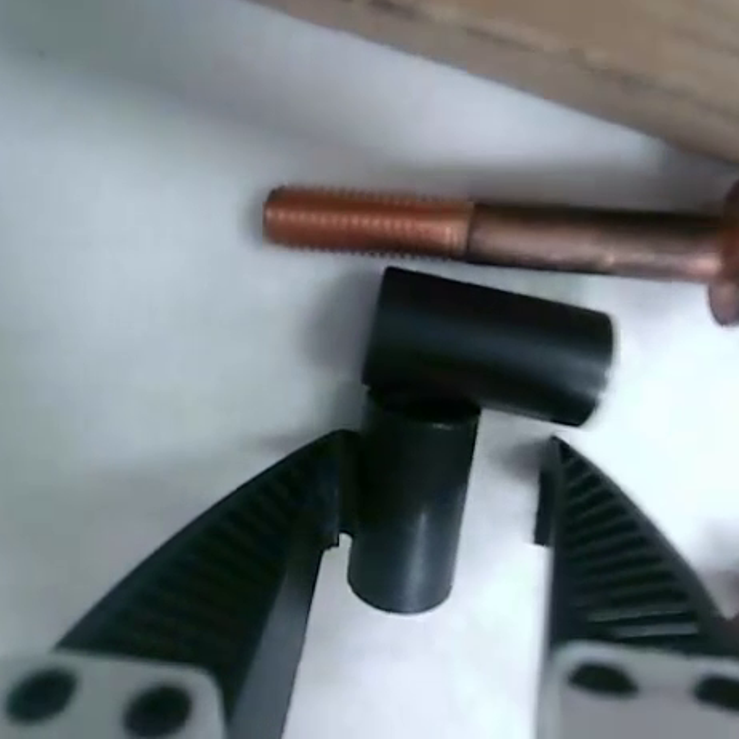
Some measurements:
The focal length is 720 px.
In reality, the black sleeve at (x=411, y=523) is 2 centimetres wide.
